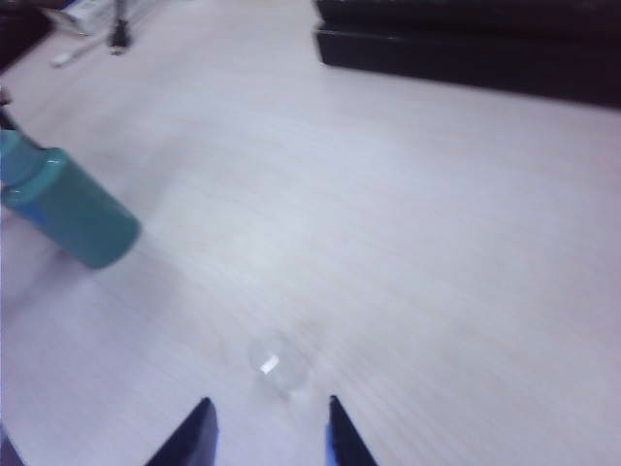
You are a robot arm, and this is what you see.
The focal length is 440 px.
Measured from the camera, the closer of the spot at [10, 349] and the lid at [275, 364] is the lid at [275, 364].
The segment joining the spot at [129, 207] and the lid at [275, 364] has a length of 188 mm.
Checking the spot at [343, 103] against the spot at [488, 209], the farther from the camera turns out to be the spot at [343, 103].
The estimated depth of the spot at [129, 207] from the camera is 335 mm.
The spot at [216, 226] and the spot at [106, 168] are 152 mm apart.
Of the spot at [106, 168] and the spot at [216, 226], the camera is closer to the spot at [216, 226].
